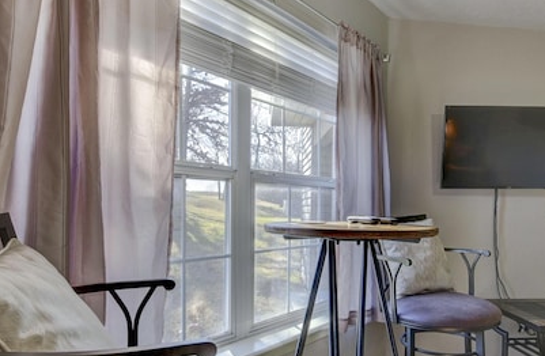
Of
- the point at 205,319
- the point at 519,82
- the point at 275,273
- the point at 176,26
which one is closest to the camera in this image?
the point at 176,26

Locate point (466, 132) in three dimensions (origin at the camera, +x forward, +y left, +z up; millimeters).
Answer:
(2674, -1270, 296)

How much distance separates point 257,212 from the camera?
1.94m

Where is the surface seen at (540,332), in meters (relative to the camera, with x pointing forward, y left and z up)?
(2.07, -1.44, -0.83)

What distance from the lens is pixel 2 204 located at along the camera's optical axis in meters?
1.02

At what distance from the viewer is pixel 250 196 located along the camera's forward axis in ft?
6.24

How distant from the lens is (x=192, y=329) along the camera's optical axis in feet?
5.42

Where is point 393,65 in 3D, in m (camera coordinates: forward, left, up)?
(2.81, -0.81, 0.74)

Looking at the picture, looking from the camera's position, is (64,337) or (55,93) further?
(55,93)

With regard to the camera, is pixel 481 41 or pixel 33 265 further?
pixel 481 41

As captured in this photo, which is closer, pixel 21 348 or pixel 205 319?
pixel 21 348

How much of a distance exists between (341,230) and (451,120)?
187 cm

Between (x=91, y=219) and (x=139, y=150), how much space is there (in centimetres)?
25

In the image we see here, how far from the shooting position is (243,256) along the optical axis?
6.05ft

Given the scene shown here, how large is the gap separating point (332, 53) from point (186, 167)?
112 centimetres

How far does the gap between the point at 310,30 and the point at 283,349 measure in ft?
5.06

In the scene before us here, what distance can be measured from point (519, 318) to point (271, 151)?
171 cm

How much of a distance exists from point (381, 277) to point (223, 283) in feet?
2.25

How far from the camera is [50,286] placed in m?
0.86

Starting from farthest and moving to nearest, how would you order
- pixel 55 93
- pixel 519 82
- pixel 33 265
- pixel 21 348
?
pixel 519 82
pixel 55 93
pixel 33 265
pixel 21 348

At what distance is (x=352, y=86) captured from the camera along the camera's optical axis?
2.29 meters

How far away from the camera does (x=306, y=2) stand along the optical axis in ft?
6.99

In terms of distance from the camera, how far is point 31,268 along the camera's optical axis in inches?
34.5
